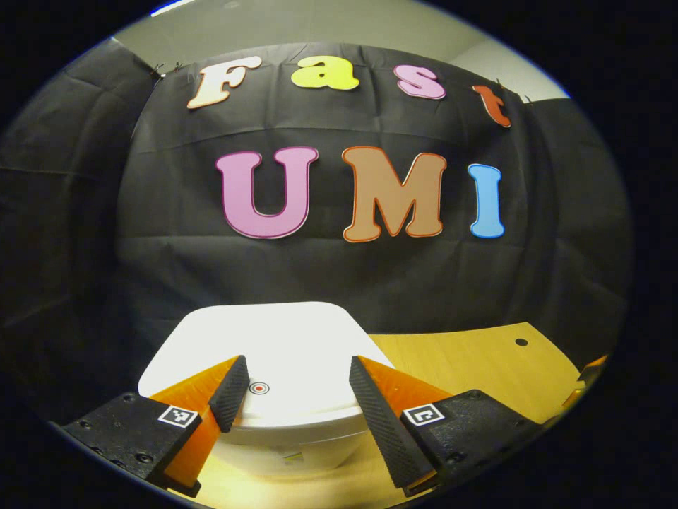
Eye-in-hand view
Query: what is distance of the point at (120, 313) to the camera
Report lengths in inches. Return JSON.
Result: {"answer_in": 20.2}
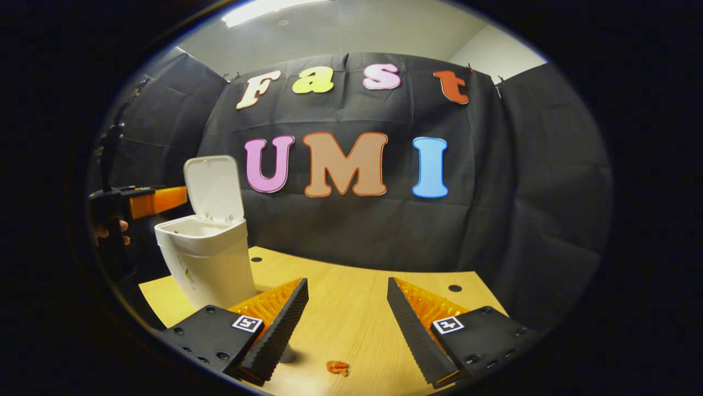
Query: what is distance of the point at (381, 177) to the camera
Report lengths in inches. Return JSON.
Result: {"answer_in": 26.9}
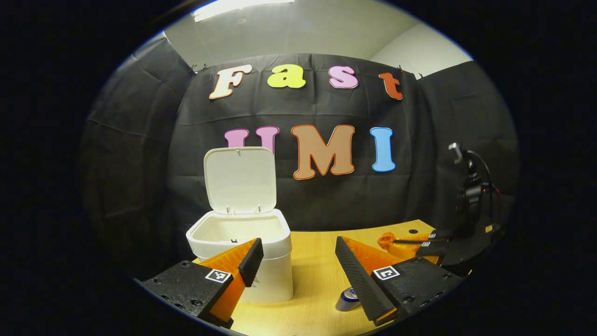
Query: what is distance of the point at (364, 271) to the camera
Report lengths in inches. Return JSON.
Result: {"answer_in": 2.6}
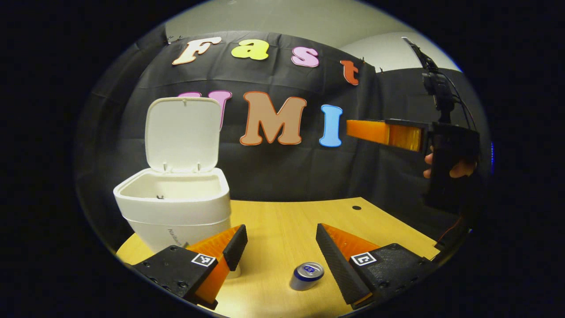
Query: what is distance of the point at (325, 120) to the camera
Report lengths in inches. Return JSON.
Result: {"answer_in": 28.1}
